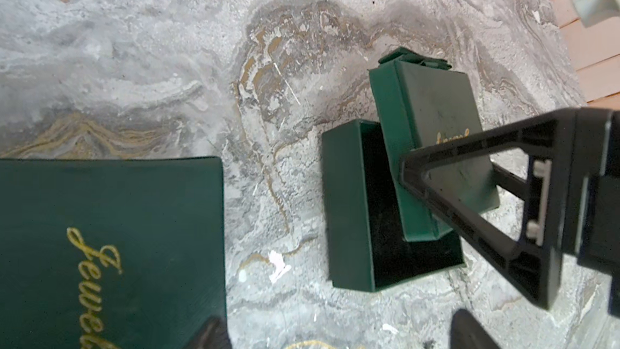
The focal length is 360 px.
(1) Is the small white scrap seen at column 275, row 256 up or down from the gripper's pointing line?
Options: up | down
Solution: down
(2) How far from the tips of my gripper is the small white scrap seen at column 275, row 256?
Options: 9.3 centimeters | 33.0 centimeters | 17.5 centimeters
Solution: 9.3 centimeters
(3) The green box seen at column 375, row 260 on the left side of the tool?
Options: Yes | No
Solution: No
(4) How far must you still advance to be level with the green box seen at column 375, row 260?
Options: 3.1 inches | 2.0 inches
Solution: 3.1 inches
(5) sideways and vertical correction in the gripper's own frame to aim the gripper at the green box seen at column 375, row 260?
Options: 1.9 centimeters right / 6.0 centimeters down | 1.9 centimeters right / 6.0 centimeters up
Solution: 1.9 centimeters right / 6.0 centimeters down
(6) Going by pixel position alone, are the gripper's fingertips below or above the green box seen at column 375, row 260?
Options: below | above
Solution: below
